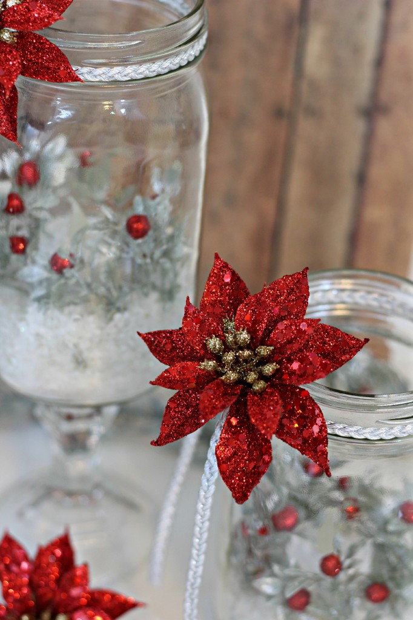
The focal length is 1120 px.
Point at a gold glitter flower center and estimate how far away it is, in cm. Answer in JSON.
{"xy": [239, 358], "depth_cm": 38.4}
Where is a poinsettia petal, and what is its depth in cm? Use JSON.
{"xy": [241, 453], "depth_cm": 38.1}
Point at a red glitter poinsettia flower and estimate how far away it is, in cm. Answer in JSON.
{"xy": [249, 372], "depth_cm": 38.3}
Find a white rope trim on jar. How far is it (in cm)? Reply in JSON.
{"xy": [143, 67], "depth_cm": 41.3}
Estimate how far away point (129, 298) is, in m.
0.456
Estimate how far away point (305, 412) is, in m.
0.378
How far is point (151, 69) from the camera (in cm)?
41.5
